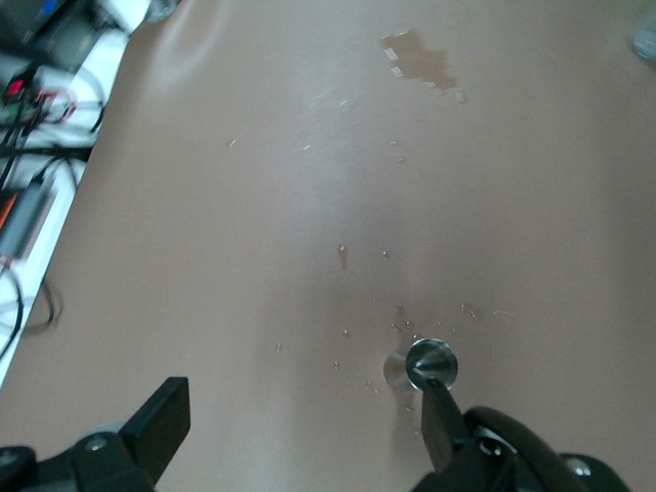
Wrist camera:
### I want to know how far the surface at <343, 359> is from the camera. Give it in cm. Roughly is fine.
About 46 cm.

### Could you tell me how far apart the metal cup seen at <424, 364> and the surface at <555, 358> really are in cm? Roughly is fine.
Estimated: 22 cm.

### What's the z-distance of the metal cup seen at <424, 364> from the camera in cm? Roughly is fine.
I'd estimate 35 cm.

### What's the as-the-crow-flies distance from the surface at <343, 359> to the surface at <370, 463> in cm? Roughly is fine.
Straight line: 11 cm.

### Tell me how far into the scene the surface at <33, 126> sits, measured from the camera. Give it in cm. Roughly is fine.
That's 53 cm.

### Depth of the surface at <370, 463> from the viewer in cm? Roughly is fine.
Somewhere near 42 cm.

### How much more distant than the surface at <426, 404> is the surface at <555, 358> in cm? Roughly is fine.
It's 32 cm deeper.

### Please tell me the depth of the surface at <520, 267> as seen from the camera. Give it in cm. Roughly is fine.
Around 51 cm.

